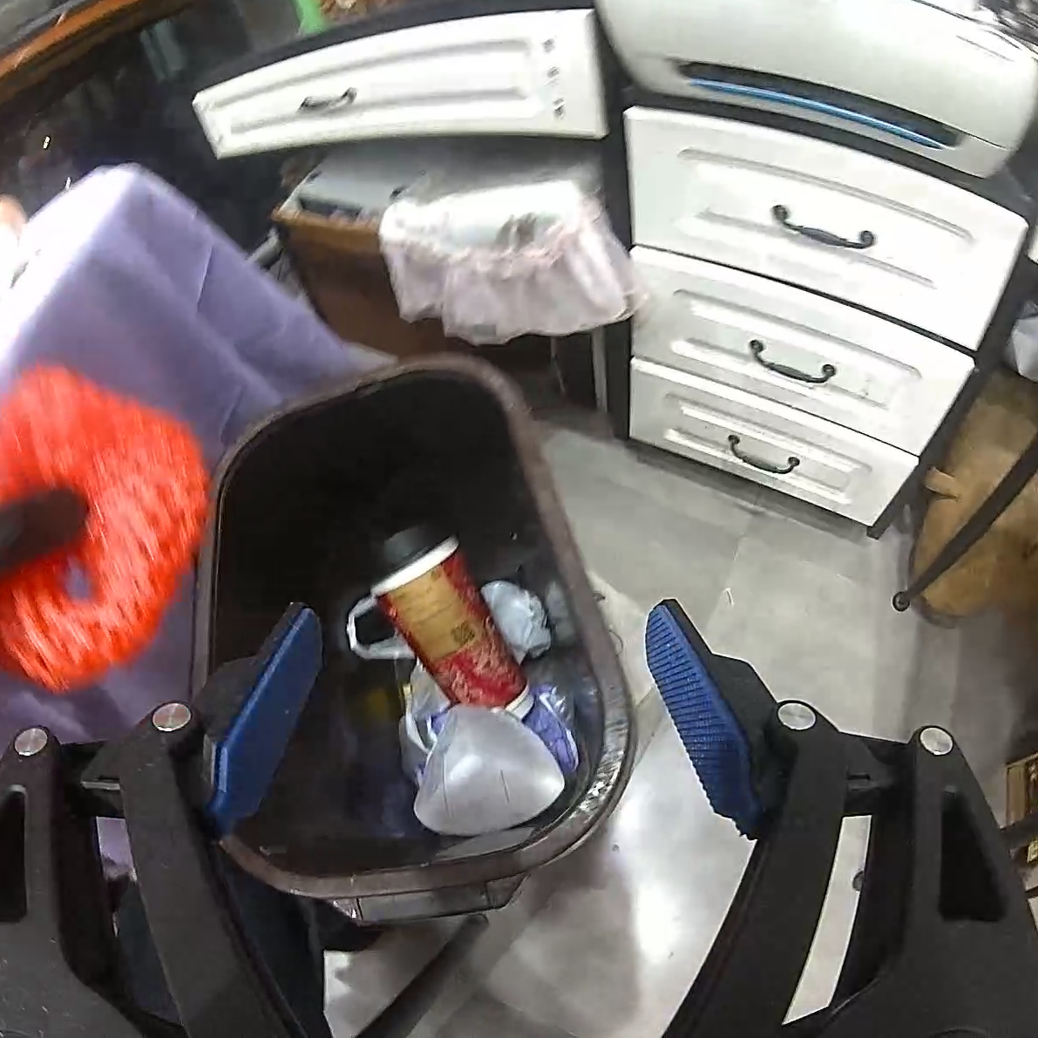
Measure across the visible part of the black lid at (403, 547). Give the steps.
True size: about 4.9 cm
Opposite edges: (381, 561), (435, 528)
Apparent size = sqrt((435 - 381)^2 + (561 - 528)^2) = 63 px
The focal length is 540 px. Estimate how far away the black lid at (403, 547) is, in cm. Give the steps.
Depth = focal length * true size / apparent size = 540 * 4.9 / 63 = 42.0 cm
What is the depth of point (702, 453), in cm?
78.1
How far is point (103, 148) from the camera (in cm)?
114.2
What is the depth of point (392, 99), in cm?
56.8
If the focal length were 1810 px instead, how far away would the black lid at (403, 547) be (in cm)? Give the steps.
Depth = focal length * true size / apparent size = 1810 * 4.9 / 63 = 140.8 cm
